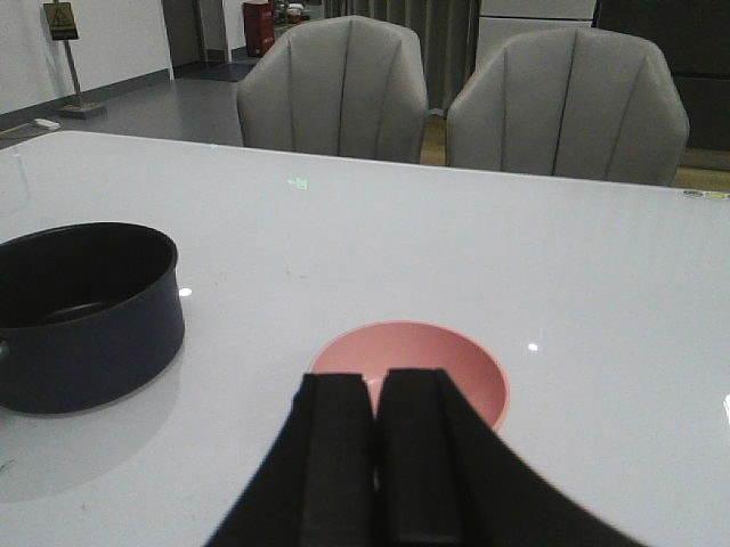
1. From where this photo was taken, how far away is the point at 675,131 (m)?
1.075 m
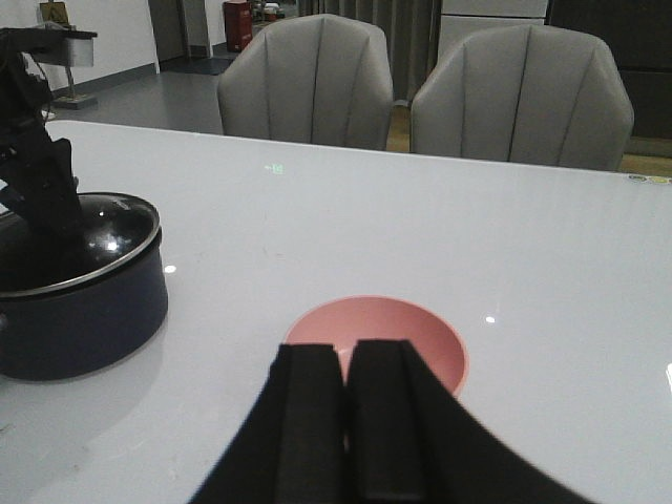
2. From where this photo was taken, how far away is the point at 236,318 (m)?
0.498 m
